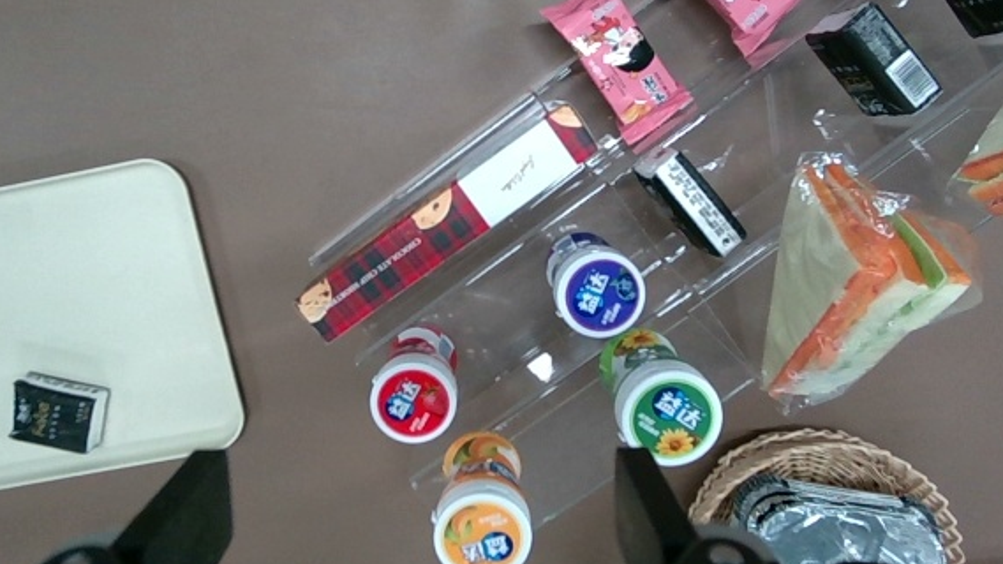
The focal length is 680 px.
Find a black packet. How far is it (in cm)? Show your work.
Location: (861, 46)
Edges: (835, 14), (912, 112)
Span in the image = √((912 − 835)² + (112 − 14)²) = 125 px
True span ≈ 7.9 cm
Depth = focal length × true span ÷ span in the image = 680 × 7.9 ÷ 125 = 43.0 cm
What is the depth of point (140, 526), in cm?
10.9
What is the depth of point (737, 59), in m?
0.553
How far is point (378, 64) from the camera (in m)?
0.565
